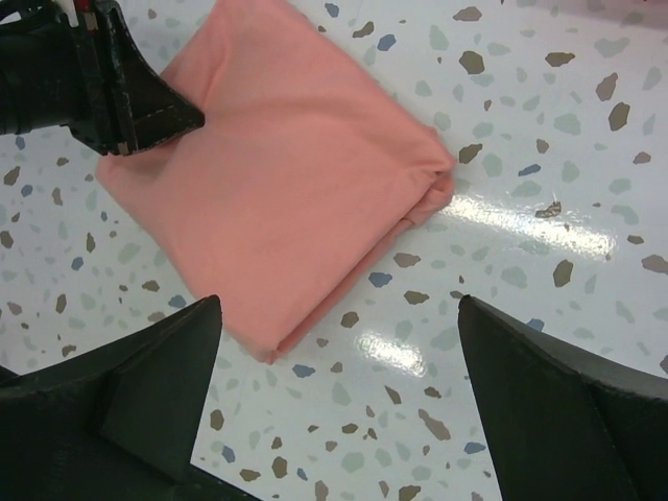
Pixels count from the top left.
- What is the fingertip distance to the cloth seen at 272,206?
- Right now, the cloth seen at 272,206 is 202 mm from the gripper tips.
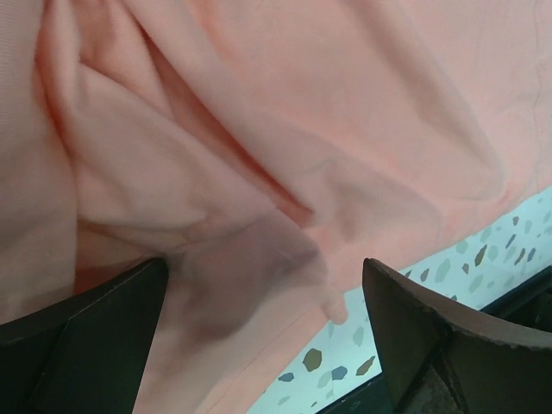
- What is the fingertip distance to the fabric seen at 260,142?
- Right now, the fabric seen at 260,142 is 54 mm from the gripper tips.
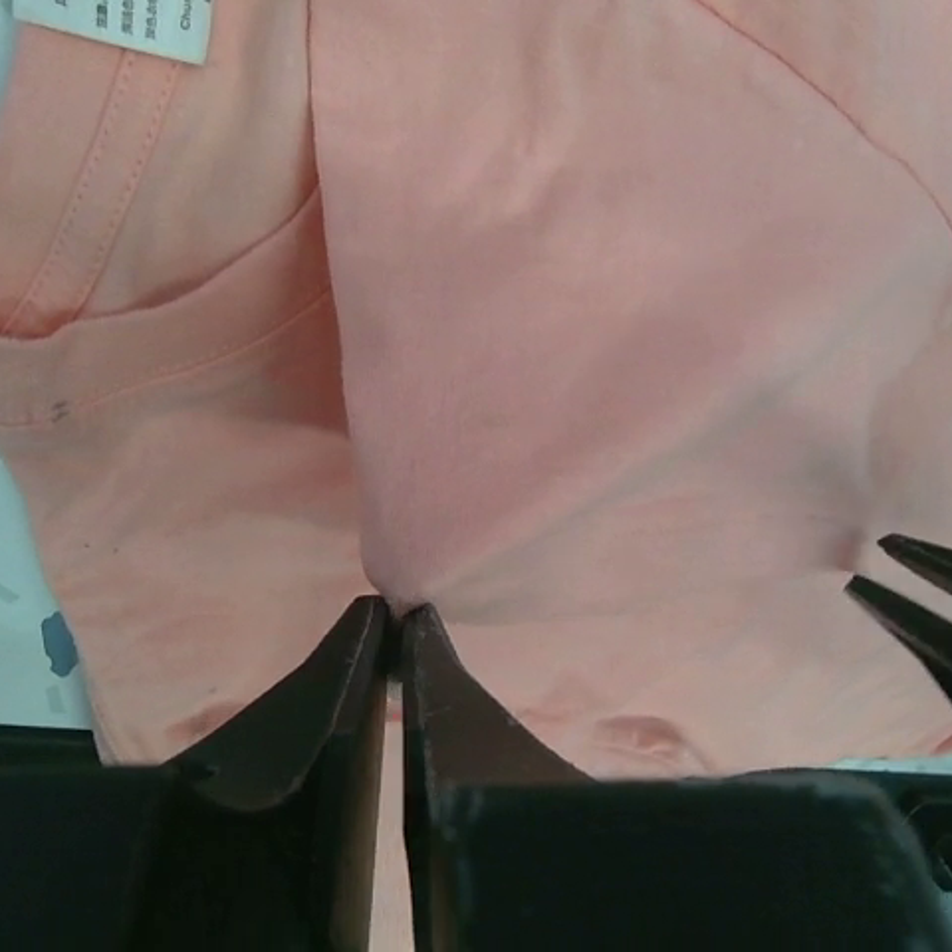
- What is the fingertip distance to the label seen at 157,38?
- Right now, the label seen at 157,38 is 121 mm from the gripper tips.
